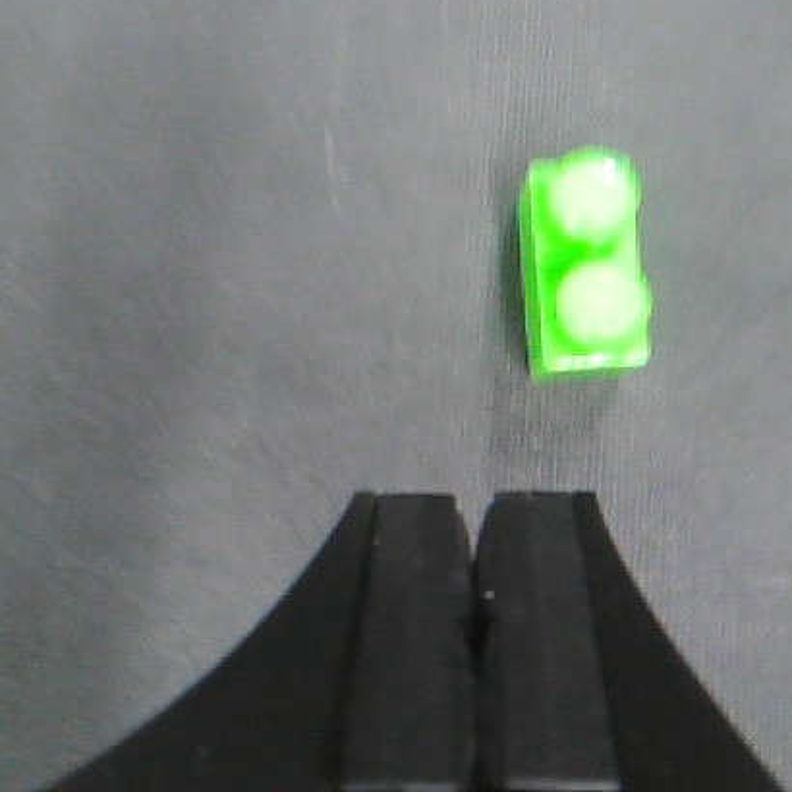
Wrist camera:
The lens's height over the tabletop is 31.2 centimetres.
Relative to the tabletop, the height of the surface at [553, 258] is 2.9 centimetres.
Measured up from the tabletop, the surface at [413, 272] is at 0.0 centimetres.
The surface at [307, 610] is 22.1 centimetres above the tabletop.
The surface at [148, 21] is 0.0 centimetres above the tabletop.
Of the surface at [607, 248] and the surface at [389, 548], the surface at [607, 248] is lower.
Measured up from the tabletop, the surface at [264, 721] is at 23.5 centimetres.
